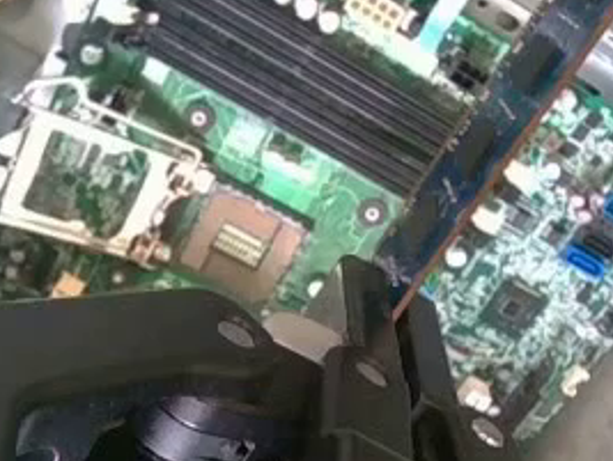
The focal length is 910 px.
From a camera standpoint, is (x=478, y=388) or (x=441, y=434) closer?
(x=441, y=434)

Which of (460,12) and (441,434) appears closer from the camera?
(441,434)

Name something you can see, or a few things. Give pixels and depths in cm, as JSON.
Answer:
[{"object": "ram", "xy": [531, 97], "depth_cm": 14.4}, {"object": "motherboard", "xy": [554, 255], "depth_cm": 36.5}]

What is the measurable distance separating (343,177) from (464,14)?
0.074m

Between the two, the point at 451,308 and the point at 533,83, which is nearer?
the point at 533,83

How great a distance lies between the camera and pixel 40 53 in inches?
13.86

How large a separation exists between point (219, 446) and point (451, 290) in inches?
10.61

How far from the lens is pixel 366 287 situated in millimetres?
150

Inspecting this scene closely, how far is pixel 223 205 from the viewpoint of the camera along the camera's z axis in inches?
14.09

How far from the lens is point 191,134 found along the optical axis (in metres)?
0.352

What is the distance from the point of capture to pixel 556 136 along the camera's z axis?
1.133 ft

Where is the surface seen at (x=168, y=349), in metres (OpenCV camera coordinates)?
(-0.016, 0.014, 0.105)

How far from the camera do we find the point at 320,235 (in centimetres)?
36.5

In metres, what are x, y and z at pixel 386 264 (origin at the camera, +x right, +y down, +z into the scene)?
(0.014, 0.006, 0.161)

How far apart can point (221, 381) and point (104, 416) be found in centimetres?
1.6

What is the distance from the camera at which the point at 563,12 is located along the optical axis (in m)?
0.147

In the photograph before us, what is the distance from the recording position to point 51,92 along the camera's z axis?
1.103 ft

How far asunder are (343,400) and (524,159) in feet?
0.839
